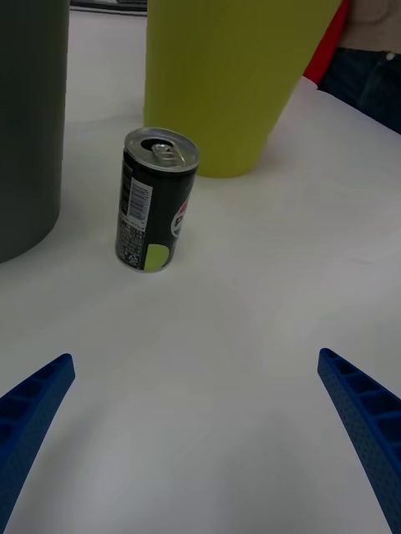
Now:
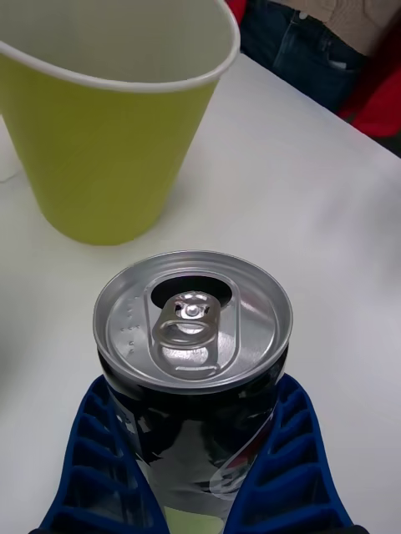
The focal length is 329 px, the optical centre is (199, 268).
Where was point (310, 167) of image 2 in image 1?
[397, 171]
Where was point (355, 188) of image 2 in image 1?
out of view
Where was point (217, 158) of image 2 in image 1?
[303, 145]
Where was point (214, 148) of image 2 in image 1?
[300, 139]
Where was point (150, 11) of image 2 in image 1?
out of view
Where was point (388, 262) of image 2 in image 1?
out of view
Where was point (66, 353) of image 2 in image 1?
hidden
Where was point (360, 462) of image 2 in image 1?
out of view
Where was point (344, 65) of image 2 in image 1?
out of view
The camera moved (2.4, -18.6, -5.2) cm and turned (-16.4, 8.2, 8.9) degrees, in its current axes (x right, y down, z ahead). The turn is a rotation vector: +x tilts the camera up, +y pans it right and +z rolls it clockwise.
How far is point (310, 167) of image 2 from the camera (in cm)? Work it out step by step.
In image 1: (397, 171)
Lens distortion: small
Corrected for the turn = (397, 171) rotated by (16.4, -8.2, -8.9) degrees = (335, 38)
Parallax in y = 38 - 167 = -129 px
Pixels from centre = 38 - 268 = -230 px
Depth = (focal length * move down - pixels from centre * move ahead) / parallax = (329 * (-18.6) - (-230) * (-5.2)) / (-129) = (-6119.4 - 1196) / (-129) = -7315.4 / (-129) = 56.7 cm
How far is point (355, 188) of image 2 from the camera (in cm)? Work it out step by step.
In image 1: out of view, so can't triangulate
Depth ~ 56.9 cm
